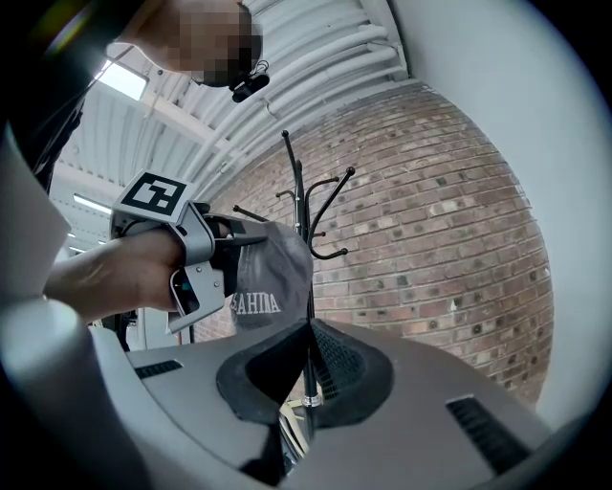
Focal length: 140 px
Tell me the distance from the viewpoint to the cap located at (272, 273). About 0.198 meters.
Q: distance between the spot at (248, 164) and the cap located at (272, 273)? Just about 1.586 meters.
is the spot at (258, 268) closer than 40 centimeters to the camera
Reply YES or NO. YES
